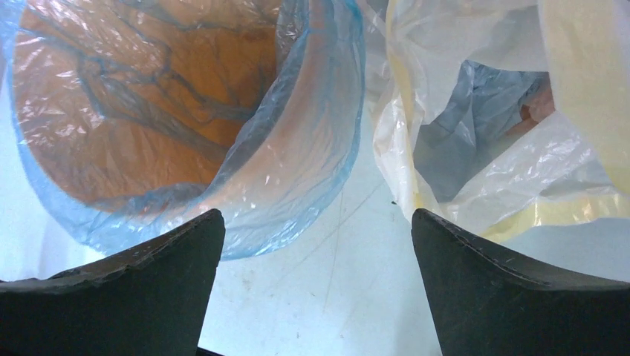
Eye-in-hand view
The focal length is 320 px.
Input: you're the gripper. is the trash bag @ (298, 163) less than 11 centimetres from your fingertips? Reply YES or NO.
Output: YES
